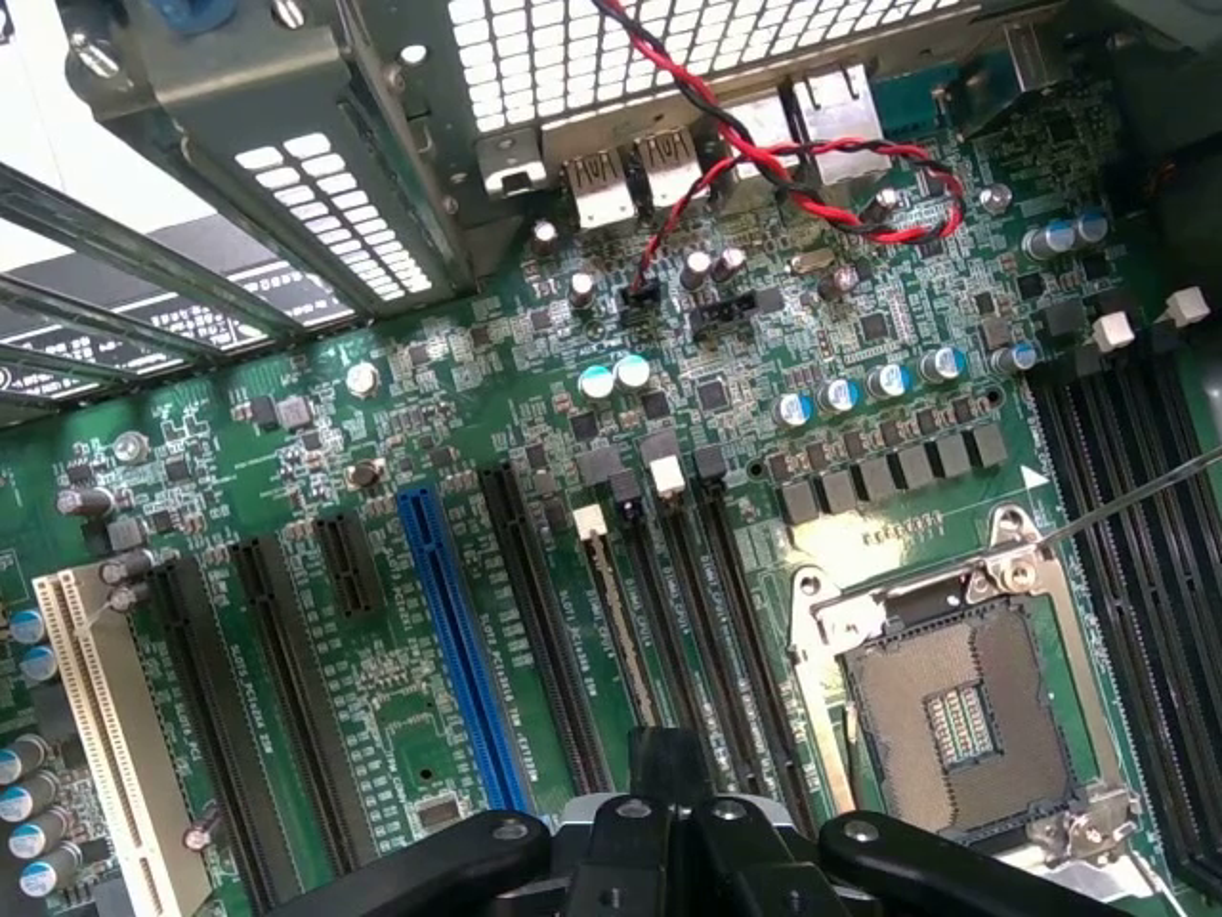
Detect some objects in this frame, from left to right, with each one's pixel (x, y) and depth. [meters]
1. cylindrical capacitor: [31, 839]; 0.174 m
2. cylindrical capacitor: [56, 870]; 0.175 m
3. cylindrical capacitor: [86, 501]; 0.174 m
4. white PCI slot: [115, 715]; 0.169 m
5. black expansion slot: [193, 637]; 0.176 m
6. black expansion slot: [317, 744]; 0.183 m
7. blue expansion slot: [424, 526]; 0.182 m
8. black memory slot: [556, 661]; 0.187 m
9. cylindrical capacitor: [596, 383]; 0.183 m
10. cylindrical capacitor: [632, 373]; 0.183 m
11. cylindrical capacitor: [697, 264]; 0.181 m
12. cylindrical capacitor: [730, 260]; 0.181 m
13. black memory slot: [779, 738]; 0.192 m
14. cylindrical capacitor: [837, 396]; 0.186 m
15. cylindrical capacitor: [888, 381]; 0.187 m
16. cylindrical capacitor: [946, 363]; 0.189 m
17. cylindrical capacitor: [1022, 356]; 0.190 m
18. cylindrical capacitor: [1058, 237]; 0.190 m

